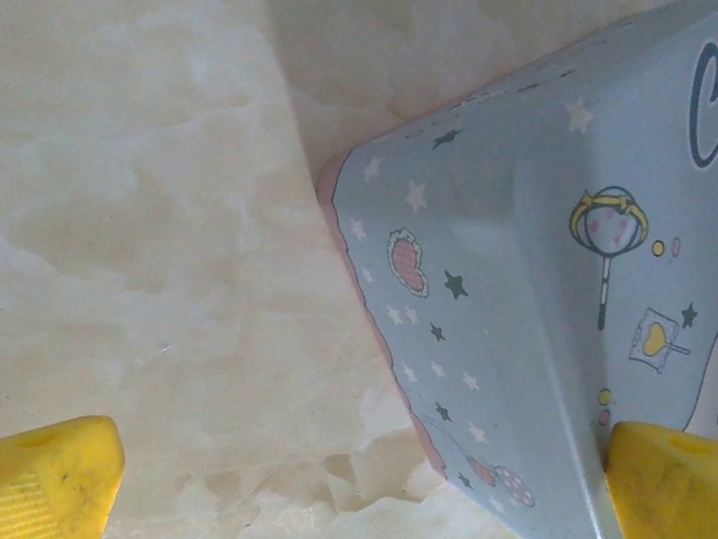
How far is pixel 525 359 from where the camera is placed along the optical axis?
0.086 meters

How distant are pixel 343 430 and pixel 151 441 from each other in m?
0.057

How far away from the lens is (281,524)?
146mm

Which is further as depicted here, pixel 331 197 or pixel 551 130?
pixel 331 197

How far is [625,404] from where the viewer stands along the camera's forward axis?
9.2 centimetres

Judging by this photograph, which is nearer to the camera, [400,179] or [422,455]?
[400,179]

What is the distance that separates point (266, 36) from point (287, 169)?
0.035 m

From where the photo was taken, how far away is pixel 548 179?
7.4 centimetres

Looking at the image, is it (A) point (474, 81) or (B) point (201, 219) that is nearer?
(B) point (201, 219)

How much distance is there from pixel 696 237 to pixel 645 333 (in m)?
0.023

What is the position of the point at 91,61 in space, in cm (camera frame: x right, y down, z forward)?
(-6.0, -4.7, 10.7)

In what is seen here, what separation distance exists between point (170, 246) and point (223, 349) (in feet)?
0.102

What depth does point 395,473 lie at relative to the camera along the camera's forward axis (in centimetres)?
16.5

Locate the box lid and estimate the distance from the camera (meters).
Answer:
(549, 252), 0.076 meters

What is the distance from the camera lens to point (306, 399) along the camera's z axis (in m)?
0.145

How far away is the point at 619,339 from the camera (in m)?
0.088

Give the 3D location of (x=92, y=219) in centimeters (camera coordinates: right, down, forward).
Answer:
(-6.2, -1.2, 11.1)

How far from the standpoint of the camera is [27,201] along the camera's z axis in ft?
0.344
